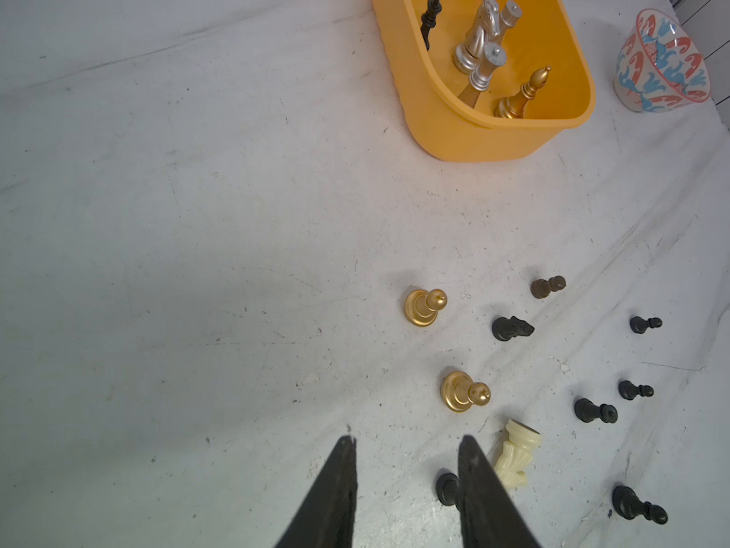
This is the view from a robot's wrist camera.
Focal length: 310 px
- How far from the camera would you say the point at <521, 229> is? Report lengths in mm. Tell me briefly.
- 264 millimeters.
- What's the depth to the point at <603, 306>? Report lengths in mm. Tell me briefly.
- Roughly 266 millimeters from the viewpoint.
- Depth to the point at <118, 197>, please. Report lengths in mm. Answer in a sentence.
- It's 195 millimeters away.
- If I'm looking through this camera, how far away is the point at <544, 350>? Report lengths in mm. Answer in a sentence.
- It's about 240 millimeters away.
